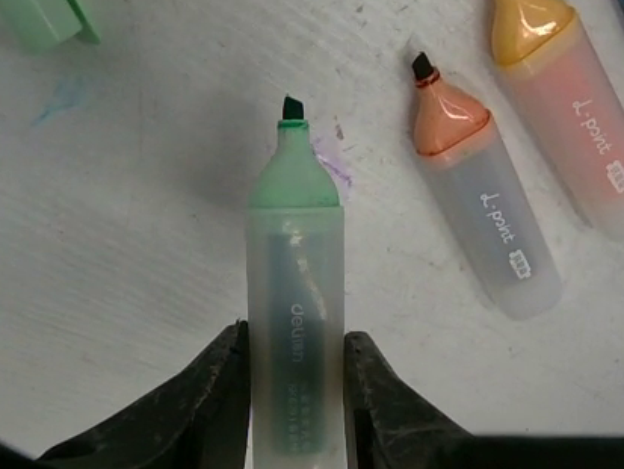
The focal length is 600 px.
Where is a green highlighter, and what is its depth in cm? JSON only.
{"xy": [295, 218], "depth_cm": 13.1}
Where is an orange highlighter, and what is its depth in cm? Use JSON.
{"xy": [561, 90], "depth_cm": 16.0}
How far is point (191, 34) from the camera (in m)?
0.152
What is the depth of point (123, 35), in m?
0.150
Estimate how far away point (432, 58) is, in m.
0.164
